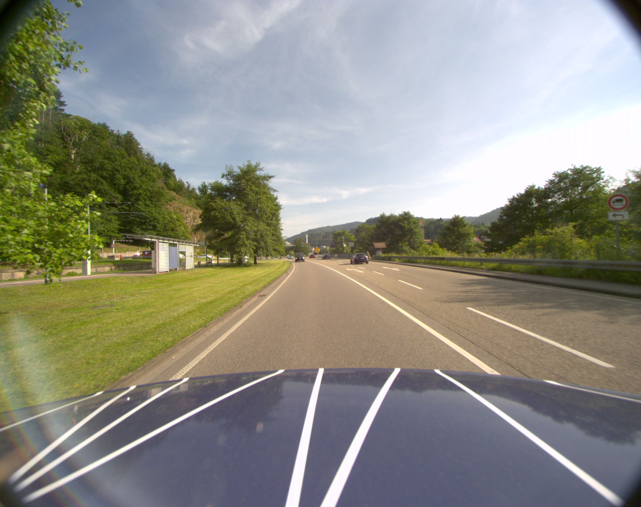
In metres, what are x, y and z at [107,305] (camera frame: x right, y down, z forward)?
(-8.25, 1.90, 8.65)

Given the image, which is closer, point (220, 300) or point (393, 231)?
point (220, 300)

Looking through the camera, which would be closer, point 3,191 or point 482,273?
point 3,191

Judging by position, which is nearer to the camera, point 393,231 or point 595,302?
point 595,302

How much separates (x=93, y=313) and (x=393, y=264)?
2381 cm

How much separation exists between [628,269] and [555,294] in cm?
236

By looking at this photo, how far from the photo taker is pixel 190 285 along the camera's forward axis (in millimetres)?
13682

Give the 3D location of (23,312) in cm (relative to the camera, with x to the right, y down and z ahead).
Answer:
(-994, 189, 750)

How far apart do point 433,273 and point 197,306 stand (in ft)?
44.7

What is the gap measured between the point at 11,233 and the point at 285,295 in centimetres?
727

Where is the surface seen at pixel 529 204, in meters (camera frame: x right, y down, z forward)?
(27.32, -6.80, 29.55)

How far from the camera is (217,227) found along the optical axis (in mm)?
29409

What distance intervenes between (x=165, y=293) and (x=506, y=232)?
3879cm

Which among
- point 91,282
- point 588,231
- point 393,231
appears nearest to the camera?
point 91,282

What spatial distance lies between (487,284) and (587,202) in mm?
28661

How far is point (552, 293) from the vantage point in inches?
294

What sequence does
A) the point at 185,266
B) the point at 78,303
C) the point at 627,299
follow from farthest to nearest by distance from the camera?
the point at 185,266, the point at 78,303, the point at 627,299

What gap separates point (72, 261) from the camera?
606 centimetres

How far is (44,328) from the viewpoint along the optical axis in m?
5.89

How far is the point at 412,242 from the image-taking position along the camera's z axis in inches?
2020

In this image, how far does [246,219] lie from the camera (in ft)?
90.3

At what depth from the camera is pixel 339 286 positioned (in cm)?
1136

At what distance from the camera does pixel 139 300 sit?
928 centimetres
